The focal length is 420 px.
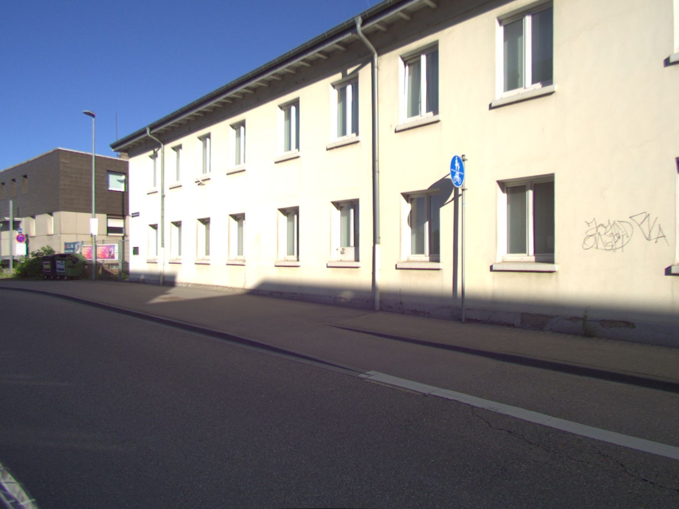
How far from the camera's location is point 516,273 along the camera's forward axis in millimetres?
7823

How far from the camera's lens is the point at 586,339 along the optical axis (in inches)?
271

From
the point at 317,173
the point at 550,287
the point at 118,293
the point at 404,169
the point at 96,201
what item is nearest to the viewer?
the point at 550,287

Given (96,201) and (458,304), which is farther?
(96,201)

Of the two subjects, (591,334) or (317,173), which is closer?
(591,334)

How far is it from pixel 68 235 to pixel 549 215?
26834 millimetres

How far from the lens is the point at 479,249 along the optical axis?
825 centimetres

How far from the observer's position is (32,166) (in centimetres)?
2750

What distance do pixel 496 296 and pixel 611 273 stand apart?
6.23 feet

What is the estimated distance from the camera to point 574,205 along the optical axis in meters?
7.17

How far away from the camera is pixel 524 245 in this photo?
8.15 metres

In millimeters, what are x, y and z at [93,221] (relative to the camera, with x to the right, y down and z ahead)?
(-15656, -2062, 26526)

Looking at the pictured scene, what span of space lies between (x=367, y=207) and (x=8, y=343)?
7.63 m

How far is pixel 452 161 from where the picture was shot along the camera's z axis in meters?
8.66

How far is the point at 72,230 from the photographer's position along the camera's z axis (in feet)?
83.9

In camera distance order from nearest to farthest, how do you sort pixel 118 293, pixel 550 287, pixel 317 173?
pixel 550 287 < pixel 317 173 < pixel 118 293

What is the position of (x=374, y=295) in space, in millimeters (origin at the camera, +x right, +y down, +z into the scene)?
(828, 937, 10034)

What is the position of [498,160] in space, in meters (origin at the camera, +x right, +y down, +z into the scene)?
(2.98, -1.71, 8.00)

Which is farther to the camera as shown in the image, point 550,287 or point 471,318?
point 471,318

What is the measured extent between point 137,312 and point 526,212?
900 centimetres

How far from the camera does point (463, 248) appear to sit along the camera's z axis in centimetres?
851

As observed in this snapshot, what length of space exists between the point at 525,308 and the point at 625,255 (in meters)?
1.76

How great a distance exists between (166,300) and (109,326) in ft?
12.2
